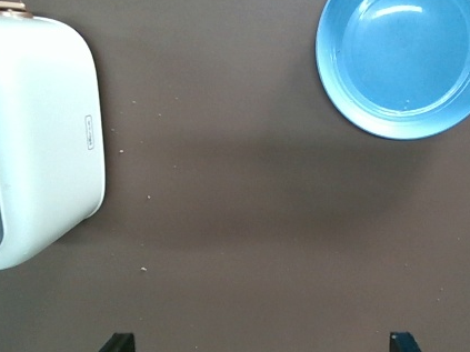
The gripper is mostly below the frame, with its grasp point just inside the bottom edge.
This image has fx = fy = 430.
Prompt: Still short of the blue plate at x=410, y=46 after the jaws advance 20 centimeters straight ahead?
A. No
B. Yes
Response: B.

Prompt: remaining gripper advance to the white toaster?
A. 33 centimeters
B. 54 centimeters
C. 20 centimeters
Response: C.

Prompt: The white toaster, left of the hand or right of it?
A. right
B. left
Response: B.

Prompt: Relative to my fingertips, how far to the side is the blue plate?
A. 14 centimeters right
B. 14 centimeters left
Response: A.

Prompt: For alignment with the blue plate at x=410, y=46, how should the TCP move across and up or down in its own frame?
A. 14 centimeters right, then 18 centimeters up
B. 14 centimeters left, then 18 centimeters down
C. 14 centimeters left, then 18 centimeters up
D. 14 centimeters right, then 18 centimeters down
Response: A.

